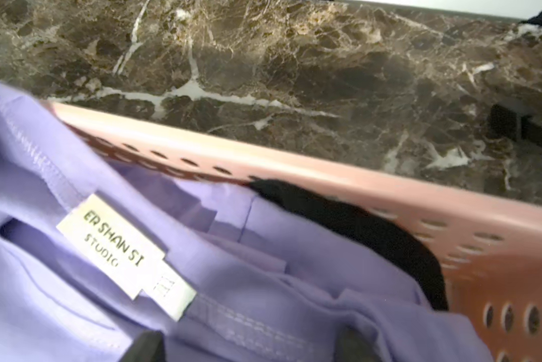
The label is to the right of the end effector, true?
A: Yes B: No
=> B
Ignoring left-right and up-down, how far ahead of the fingers along the tool axis is the label?
A: 6 centimeters B: 13 centimeters C: 3 centimeters D: 1 centimeter
=> C
